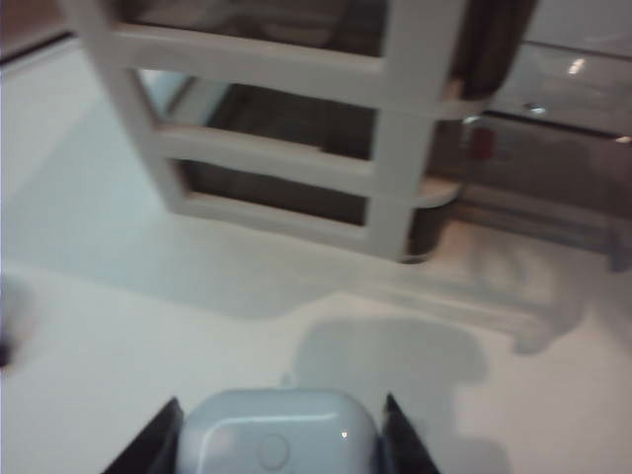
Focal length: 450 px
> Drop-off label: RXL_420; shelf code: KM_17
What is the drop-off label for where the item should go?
The drop-off label is RXL_420.
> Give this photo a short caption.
White slatted rack on a pale surface
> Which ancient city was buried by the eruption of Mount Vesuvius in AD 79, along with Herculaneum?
Pompeii
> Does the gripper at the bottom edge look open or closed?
Open, with its dark fingers apart around a pale object
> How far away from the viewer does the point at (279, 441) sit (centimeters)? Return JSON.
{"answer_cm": 8.1}
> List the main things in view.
White slatted rack, pale surface, shiny rounded whitish object, dark gripper parts
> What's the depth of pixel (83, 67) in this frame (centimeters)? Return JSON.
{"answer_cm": 33.6}
